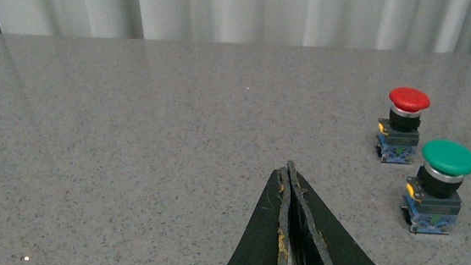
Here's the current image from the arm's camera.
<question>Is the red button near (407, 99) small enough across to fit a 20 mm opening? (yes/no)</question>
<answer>no</answer>
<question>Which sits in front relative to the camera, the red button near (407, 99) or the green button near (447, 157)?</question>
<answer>green button</answer>
